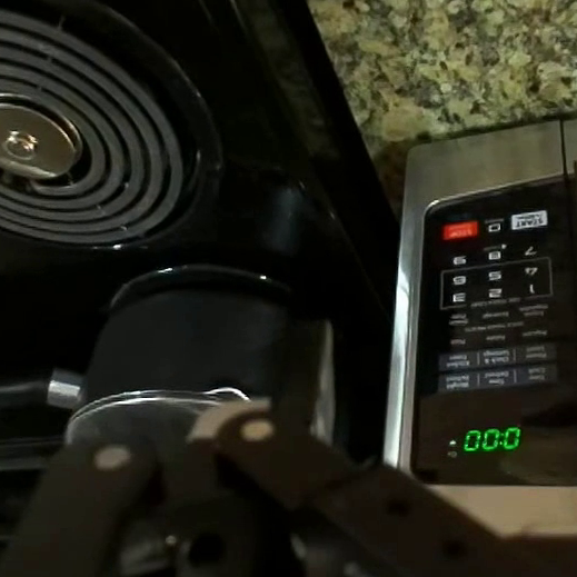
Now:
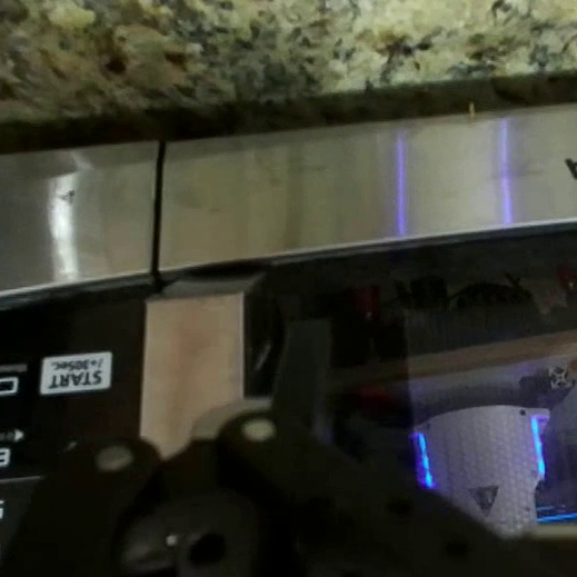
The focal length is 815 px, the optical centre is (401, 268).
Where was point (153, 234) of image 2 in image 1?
[562, 157]
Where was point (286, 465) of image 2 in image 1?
on the gripper
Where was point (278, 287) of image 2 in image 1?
out of view
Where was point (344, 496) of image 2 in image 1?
on the gripper
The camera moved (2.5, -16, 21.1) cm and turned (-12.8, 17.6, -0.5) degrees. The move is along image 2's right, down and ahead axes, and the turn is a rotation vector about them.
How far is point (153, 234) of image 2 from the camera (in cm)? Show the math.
Same point in image 1: (562, 157)
Lens distortion: small
Without the rotation = (562, 157) rotated by (12.8, -17.6, 0.5) degrees = (312, -36)
Shift in y = -36 − 234 = -270 px
Pixels from centre = -36 − 268 = -304 px
Depth = (focal length × move down − pixels from centre × move ahead) / shift = (815 × (-16) − (-304) × 21.1) / (-270) = (-13040 − (-6414.4)) / (-270) = -6625.6 / (-270) = 24.5 cm
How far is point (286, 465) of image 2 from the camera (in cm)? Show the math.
Same point in image 1: it moves with the camera, so can't triangulate
Depth by eye ≈ 10.6 cm
